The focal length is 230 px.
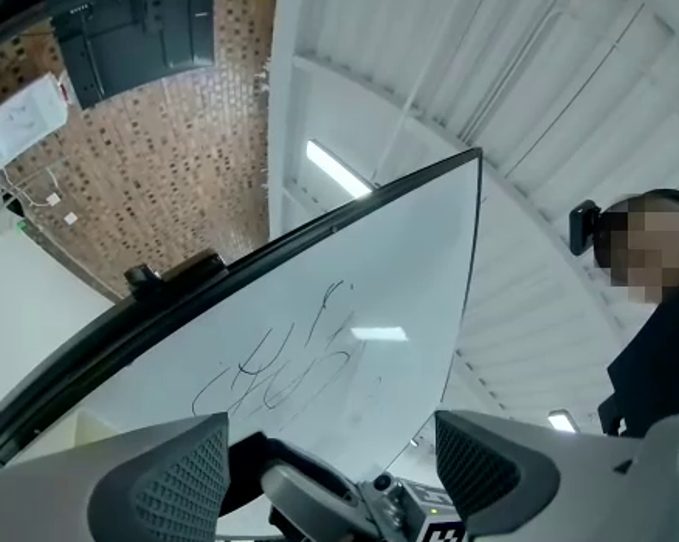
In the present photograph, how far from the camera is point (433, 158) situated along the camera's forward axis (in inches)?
67.20

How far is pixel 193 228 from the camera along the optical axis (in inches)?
99.22

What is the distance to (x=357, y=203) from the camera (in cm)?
25.8

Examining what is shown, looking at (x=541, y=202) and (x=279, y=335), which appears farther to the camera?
(x=541, y=202)

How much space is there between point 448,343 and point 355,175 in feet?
5.112

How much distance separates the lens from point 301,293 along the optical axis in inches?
9.38

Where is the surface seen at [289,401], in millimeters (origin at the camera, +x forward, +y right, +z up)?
(273, -66, -171)

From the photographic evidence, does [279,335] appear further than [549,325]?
No

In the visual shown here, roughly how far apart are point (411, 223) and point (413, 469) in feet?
19.651

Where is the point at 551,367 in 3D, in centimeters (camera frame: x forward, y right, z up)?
(163.7, 200.4, -86.2)

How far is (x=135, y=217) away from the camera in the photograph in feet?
5.989

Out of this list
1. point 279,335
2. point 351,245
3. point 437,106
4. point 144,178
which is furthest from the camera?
point 144,178

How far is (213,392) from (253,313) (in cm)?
9.3

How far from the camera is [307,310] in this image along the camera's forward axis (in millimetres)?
251

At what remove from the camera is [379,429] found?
555mm

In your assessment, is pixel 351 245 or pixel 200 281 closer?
pixel 200 281

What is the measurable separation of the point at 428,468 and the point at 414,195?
6.168 metres

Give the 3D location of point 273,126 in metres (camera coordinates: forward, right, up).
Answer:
(2.332, -0.709, 1.599)

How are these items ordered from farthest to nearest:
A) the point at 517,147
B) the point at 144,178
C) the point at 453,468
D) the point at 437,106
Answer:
the point at 144,178, the point at 437,106, the point at 517,147, the point at 453,468

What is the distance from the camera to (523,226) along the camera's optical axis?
1288 mm

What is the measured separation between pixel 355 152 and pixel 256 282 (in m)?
2.286

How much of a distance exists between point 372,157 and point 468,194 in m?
1.797

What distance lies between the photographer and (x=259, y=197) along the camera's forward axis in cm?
306.5
